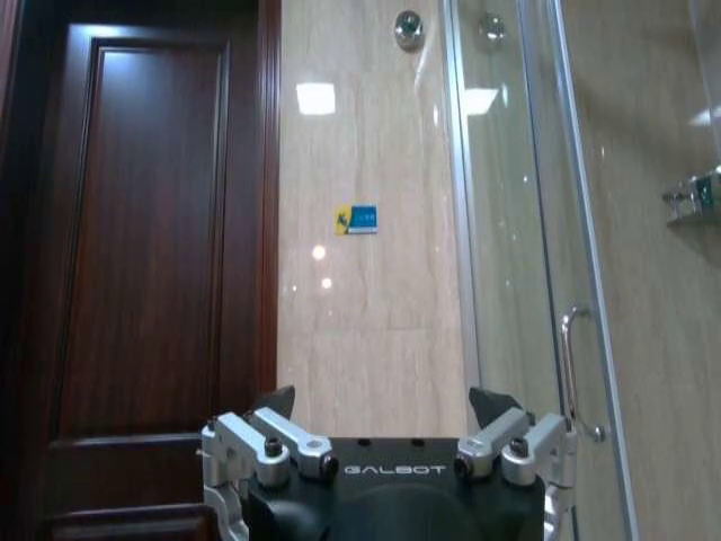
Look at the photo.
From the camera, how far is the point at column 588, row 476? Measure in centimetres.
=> 54.6 centimetres
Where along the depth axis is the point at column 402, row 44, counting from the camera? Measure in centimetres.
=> 111.4 centimetres
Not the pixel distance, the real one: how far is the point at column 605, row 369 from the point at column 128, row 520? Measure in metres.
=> 1.113 metres
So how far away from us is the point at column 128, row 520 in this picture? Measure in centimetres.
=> 93.4 centimetres
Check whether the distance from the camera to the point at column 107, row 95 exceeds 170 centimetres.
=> no
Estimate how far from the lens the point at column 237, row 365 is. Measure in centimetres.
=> 102.2 centimetres
